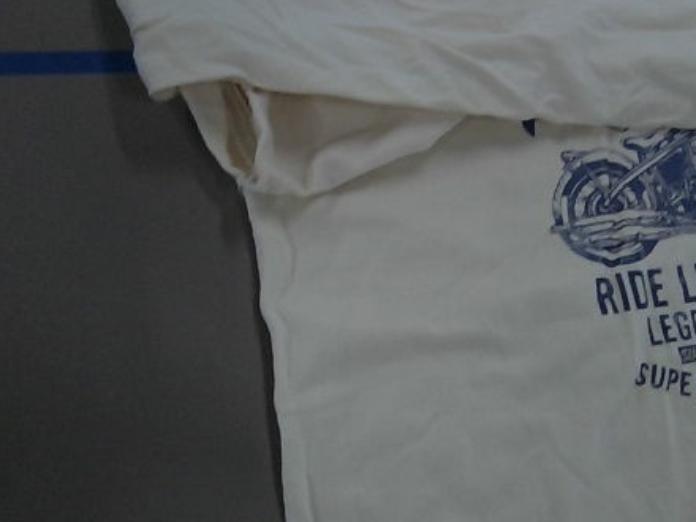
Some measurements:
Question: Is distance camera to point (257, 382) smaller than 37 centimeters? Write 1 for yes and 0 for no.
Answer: 1

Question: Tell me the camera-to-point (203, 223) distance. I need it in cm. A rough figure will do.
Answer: About 29 centimeters

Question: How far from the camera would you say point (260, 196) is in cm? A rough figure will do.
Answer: About 30 centimeters

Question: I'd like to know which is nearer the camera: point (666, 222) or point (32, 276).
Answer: Point (32, 276)

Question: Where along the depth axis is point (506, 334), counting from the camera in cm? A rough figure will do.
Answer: About 29 centimeters

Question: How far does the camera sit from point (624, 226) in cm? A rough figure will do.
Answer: About 32 centimeters

